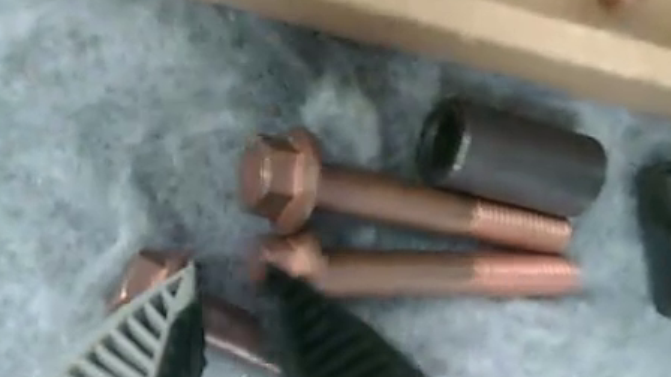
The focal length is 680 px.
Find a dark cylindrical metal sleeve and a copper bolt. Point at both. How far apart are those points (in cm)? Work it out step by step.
Dark cylindrical metal sleeve: pixel (486, 151), depth ≈ 12.3 cm
Copper bolt: pixel (345, 274), depth ≈ 12.7 cm
Gap across the image ≈ 3.4 cm
Depth gap = 12.7 - 12.3 = 0.4 cm
Straight-line distance = √(gap across the image² + depth gap²) = √(3.4² + 0.4²) = 3.4 cm
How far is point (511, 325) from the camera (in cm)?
14.4
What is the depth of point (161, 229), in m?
0.127
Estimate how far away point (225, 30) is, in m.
0.123
